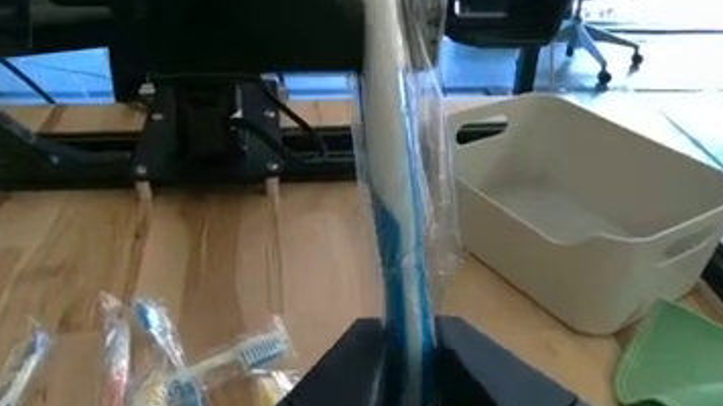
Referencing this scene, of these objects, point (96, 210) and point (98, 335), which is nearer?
point (98, 335)

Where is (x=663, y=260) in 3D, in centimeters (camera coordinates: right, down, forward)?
(18.3, 3.6, 40.1)

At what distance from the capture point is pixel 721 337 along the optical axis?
15.64 inches

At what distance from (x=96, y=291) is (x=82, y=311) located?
0.072 feet

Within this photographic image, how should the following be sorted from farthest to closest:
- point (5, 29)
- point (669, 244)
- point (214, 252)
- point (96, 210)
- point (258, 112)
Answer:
1. point (258, 112)
2. point (96, 210)
3. point (214, 252)
4. point (669, 244)
5. point (5, 29)

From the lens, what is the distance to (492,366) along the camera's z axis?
84 millimetres

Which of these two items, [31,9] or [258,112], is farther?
[258,112]

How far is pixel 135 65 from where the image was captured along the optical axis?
14.5 cm

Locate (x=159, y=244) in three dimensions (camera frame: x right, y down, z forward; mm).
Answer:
(-152, 32, 491)

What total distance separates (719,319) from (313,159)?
33.7cm

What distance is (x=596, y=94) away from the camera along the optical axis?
311.0cm

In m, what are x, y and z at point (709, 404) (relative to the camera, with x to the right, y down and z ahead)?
(0.187, 0.109, 0.351)

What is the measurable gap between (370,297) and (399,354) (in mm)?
357

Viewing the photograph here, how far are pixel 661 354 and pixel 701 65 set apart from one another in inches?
138.23

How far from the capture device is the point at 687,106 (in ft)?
9.98

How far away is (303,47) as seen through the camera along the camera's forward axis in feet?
0.36

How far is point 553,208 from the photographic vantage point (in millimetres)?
550

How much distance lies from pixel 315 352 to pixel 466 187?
160 mm

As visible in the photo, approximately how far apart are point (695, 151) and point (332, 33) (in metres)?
2.86

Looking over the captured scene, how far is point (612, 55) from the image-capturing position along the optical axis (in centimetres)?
347.7

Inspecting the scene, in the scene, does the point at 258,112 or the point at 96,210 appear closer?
the point at 96,210

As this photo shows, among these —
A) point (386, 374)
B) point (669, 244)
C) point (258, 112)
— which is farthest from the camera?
point (258, 112)

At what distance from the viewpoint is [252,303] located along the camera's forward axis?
0.44 meters
